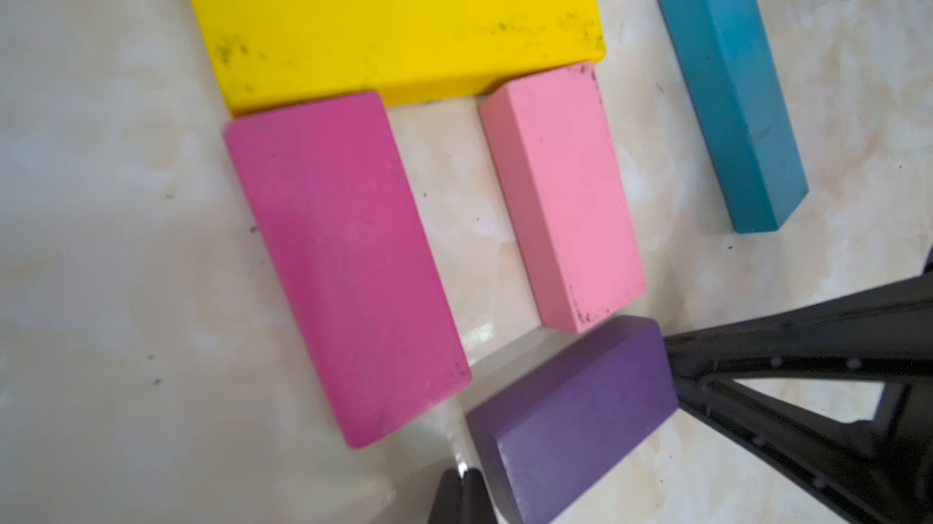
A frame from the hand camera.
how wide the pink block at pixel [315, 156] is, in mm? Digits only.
27
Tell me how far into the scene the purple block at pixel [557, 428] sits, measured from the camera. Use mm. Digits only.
88
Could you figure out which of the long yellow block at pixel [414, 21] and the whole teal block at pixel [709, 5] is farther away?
whole teal block
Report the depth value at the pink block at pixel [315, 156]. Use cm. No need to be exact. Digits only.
7
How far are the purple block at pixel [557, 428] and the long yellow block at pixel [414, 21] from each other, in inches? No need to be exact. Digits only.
3
